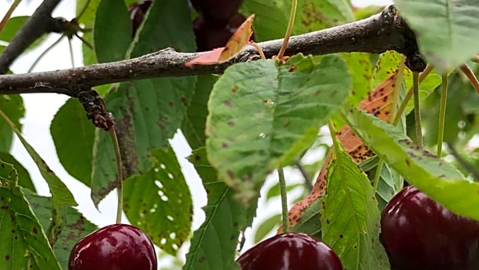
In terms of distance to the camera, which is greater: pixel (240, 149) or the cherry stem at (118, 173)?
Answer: It would be the cherry stem at (118, 173).
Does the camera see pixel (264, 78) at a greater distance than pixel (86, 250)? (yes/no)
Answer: No.
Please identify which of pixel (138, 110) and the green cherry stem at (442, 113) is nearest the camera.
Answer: It looks like the green cherry stem at (442, 113) is nearer.
